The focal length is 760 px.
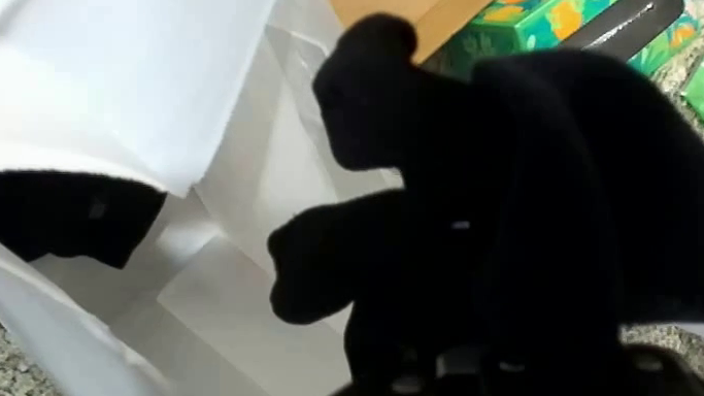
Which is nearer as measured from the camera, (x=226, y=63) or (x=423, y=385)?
(x=423, y=385)

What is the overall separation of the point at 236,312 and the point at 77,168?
0.864ft

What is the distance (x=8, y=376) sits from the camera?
1.676 feet

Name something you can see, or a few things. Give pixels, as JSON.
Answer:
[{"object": "black sock", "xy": [617, 179]}]

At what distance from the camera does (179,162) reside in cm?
20.0

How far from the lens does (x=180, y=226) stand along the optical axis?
21.07 inches

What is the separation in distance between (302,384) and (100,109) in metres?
0.17

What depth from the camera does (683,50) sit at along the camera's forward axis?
2.275 ft

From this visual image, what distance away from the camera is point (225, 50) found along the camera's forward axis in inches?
8.08

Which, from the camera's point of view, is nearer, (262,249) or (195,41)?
(195,41)

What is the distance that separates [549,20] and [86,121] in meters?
0.45

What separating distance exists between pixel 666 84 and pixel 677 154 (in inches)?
23.67

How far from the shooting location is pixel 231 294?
0.46 m

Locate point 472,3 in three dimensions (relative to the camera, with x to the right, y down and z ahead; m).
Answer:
(0.098, -0.156, 0.621)

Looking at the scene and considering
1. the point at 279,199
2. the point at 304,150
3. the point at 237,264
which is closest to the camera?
the point at 304,150

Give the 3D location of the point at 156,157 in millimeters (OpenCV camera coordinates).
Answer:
(-50, -10, 201)

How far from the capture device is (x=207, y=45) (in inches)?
8.39

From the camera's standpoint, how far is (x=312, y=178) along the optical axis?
32.5 cm
